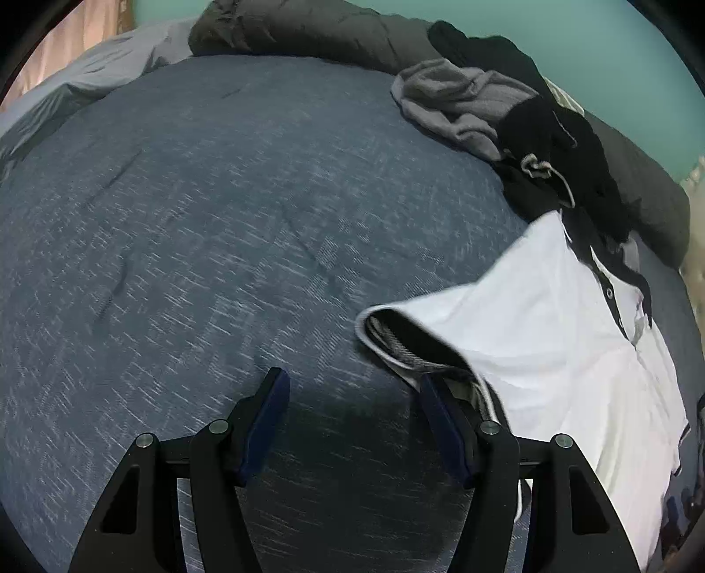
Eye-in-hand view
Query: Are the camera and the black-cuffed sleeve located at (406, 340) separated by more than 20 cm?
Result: No
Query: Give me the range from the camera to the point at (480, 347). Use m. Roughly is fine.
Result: It's 0.14 m away.
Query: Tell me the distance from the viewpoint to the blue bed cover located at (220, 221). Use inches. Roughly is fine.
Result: Estimated at 6 in.
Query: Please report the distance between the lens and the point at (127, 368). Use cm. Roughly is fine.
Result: Its depth is about 10 cm.
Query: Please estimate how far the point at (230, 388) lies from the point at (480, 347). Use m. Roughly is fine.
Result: I'd say 0.13 m.
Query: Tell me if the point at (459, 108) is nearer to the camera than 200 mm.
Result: No
